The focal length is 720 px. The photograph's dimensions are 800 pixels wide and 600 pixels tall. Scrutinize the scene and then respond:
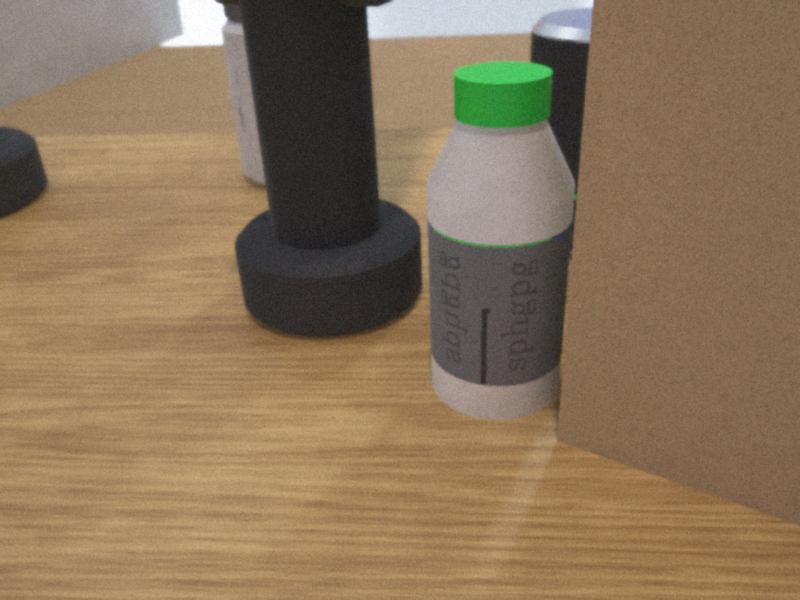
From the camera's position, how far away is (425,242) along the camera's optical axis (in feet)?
1.276

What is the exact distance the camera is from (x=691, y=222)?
7.40 inches

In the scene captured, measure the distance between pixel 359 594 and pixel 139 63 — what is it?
15.203 ft

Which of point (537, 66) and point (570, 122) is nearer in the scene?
point (537, 66)

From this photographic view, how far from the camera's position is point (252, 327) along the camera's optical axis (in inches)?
12.61

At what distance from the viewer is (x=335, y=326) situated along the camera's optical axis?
0.304m

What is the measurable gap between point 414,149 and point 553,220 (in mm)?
317

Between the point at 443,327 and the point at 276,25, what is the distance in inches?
4.94

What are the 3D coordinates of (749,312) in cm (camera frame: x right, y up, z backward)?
(9.2, -0.3, -19.0)

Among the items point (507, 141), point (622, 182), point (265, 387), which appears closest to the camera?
point (622, 182)

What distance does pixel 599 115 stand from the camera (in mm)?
189

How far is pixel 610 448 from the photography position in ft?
0.772

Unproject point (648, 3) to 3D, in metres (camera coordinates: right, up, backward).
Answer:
(0.059, 0.070, -0.170)

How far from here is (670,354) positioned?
20.8 cm

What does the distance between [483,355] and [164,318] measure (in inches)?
6.37

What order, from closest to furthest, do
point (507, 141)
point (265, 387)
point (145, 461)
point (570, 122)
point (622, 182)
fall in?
1. point (622, 182)
2. point (507, 141)
3. point (145, 461)
4. point (265, 387)
5. point (570, 122)

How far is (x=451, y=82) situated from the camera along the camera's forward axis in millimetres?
3535

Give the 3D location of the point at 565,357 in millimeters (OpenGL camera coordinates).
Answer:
(53, -18, -229)

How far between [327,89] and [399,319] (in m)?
0.104

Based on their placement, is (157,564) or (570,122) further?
(570,122)

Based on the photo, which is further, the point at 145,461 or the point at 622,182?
the point at 145,461

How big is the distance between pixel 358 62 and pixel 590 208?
12.2cm

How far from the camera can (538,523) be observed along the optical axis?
0.215m
